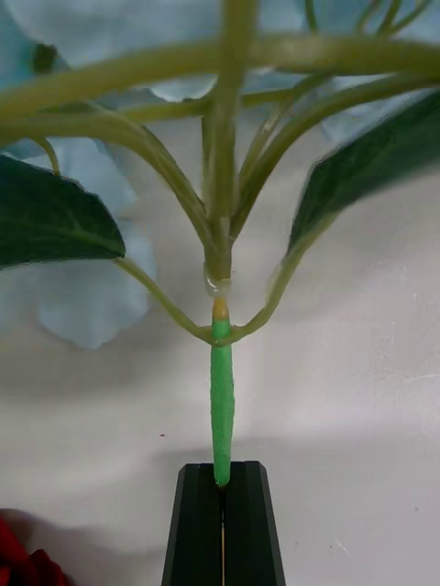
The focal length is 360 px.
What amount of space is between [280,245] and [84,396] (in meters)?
0.072

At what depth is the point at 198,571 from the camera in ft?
0.247

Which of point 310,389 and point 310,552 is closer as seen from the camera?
point 310,389

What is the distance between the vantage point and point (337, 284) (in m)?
0.096

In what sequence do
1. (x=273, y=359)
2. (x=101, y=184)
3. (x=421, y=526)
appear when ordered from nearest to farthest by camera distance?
(x=101, y=184), (x=273, y=359), (x=421, y=526)

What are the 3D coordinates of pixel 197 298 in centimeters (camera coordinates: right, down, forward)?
(-0.5, 0.1, 9.8)

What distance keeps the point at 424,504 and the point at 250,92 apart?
0.139 metres

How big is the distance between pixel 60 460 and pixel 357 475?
0.097 m

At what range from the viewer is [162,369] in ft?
0.344

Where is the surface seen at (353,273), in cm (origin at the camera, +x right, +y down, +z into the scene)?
(3.7, -0.6, 9.5)

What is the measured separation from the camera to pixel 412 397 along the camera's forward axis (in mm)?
108

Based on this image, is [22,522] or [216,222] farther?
[22,522]

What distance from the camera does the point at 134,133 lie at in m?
0.079

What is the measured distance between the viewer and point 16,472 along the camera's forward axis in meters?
0.117

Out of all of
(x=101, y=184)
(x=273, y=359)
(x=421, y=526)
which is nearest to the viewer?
(x=101, y=184)

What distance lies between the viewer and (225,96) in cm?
7.6

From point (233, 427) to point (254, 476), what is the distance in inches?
0.68

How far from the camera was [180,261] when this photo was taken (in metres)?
0.094

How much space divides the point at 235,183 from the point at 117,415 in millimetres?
76

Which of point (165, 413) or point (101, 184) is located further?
point (165, 413)

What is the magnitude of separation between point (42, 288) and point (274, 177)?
0.220ft

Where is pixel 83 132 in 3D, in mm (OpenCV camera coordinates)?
(-29, -36, 79)

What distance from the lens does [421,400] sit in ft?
0.354
